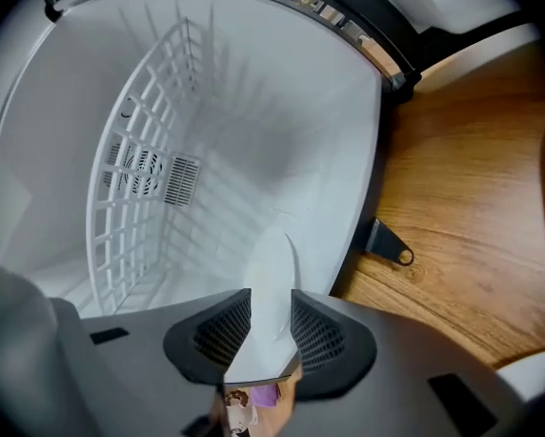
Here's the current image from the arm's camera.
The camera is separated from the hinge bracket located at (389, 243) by 102 millimeters.
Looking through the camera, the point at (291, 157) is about 249 millimeters away.
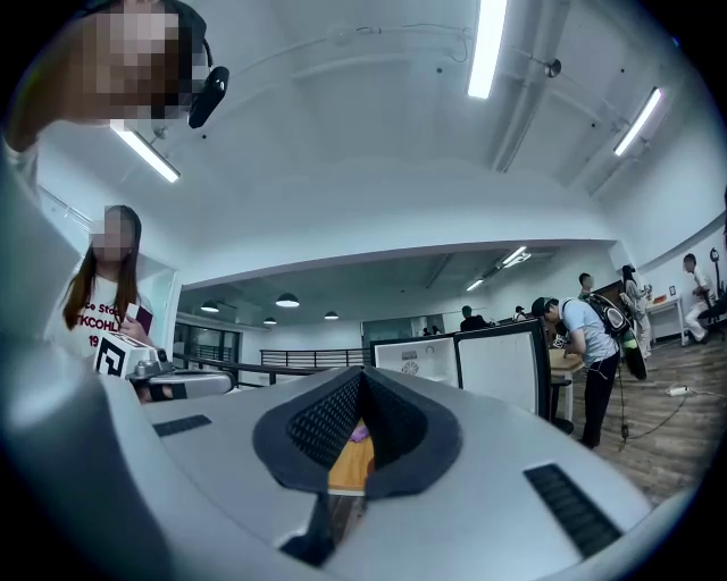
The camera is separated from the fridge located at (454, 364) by 707 millimeters.
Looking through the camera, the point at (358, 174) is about 2246 millimeters away.
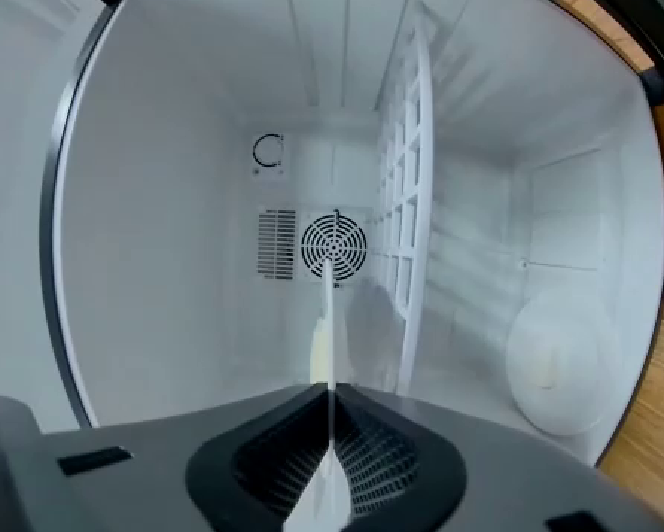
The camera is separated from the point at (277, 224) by 275 millimeters.
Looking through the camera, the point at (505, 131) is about 218 millimeters away.
